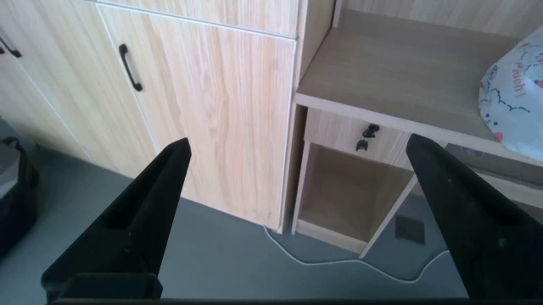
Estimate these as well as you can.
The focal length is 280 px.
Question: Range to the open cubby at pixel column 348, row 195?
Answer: 106.3 cm

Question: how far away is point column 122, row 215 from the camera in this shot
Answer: 8.8 cm

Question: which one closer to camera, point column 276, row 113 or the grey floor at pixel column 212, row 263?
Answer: point column 276, row 113

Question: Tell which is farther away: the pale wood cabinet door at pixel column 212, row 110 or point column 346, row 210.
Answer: point column 346, row 210

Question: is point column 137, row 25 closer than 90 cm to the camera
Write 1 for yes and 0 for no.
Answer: 1

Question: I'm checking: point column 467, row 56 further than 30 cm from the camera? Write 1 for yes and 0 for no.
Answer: 1

